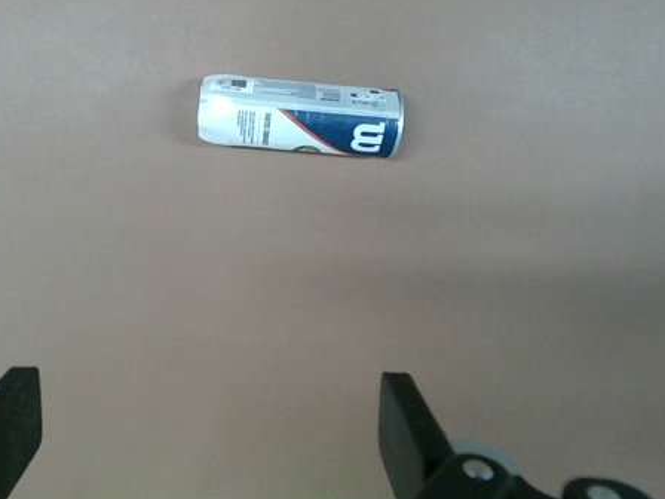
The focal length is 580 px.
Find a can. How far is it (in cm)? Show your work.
Location: (340, 121)
Edge pixels: (199, 107), (402, 125)
Size in the image = √((402 − 199)² + (125 − 107)²) = 204 px
Actual size ≈ 20.9 cm
Distance = focal length × actual size / size in the image = 580 × 20.9 / 204 = 59.4 cm
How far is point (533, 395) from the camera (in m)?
0.704
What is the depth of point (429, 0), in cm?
64.5
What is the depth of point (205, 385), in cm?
70.5
